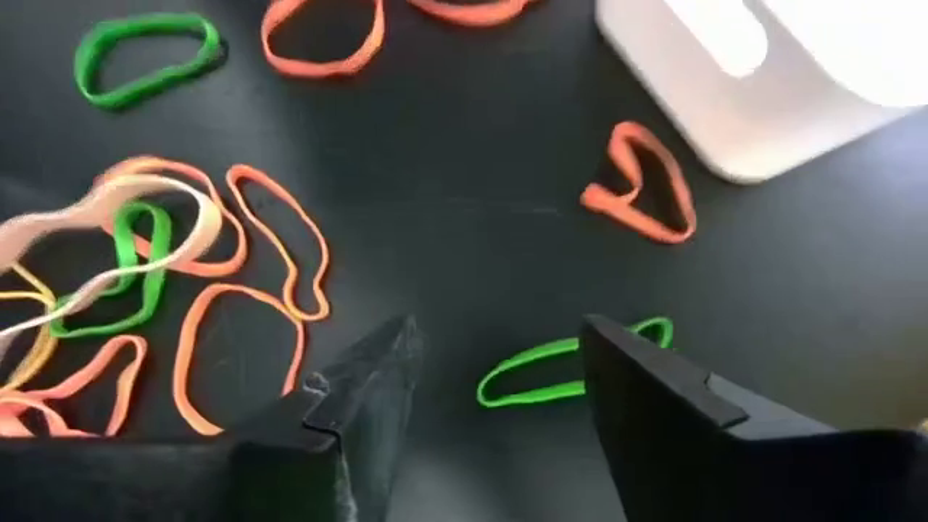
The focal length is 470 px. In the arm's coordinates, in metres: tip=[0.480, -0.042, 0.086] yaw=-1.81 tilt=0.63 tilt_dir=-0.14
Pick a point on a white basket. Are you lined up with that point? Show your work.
White basket: pixel (767, 58)
Going straight down, the gripper lands at: (503, 359)
Error right in the image ≈ 0.086 m
Error up in the image ≈ 0.091 m
Image right, in the arm's axes = (cos(yaw), sin(yaw)) = (cos(-1.81), sin(-1.81)) = (-0.237, -0.972)
Image up, in the arm's axes = (-sin(yaw), cos(yaw)) = (0.972, -0.237)
Move = error right · image right + error up · image up = 0.086 · (-0.237, -0.972) + 0.091 · (0.972, -0.237) = (0.068, -0.105) m
Goal = tip + move = (0.480, -0.042) + (0.068, -0.105) = (0.548, -0.147) m
Distance to move = √(0.068² + (-0.105)²) = 0.125 m
Lined up (within 0.02 m)? 0.125 ≥ 0.02, so no
